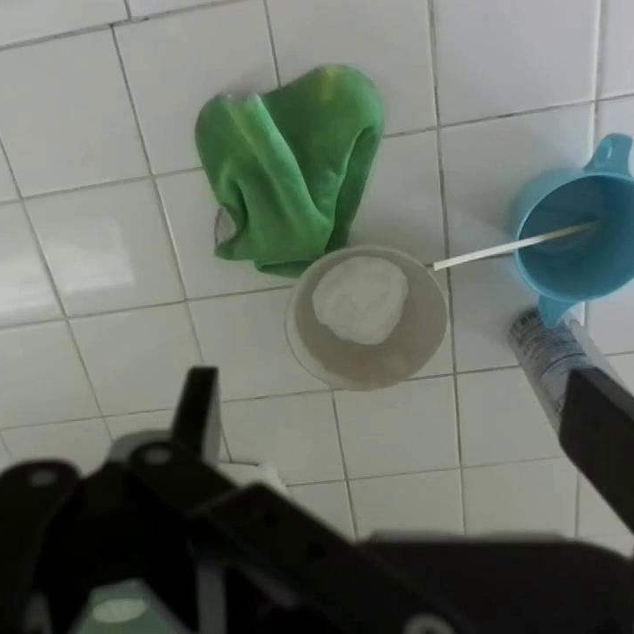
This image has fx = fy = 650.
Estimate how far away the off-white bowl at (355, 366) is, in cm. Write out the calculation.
Physical size ≈ 13.0 cm
Opposite edges: (285, 317), (446, 317)
Size in pixels = 446 − 285 = 161 px
Depth = focal length × physical size ÷ size in pixels = 650 × 13.0 ÷ 161 = 52.5 cm
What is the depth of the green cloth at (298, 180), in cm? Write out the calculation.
Physical size ≈ 13.1 cm
Opposite edges: (282, 86), (313, 260)
Size in pixels = √((313 − 282)² + (260 − 86)²) = 177 px
Depth = focal length × physical size ÷ size in pixels = 650 × 13.1 ÷ 177 = 48.1 cm
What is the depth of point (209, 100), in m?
0.483
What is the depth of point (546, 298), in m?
0.486
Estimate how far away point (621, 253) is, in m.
0.476
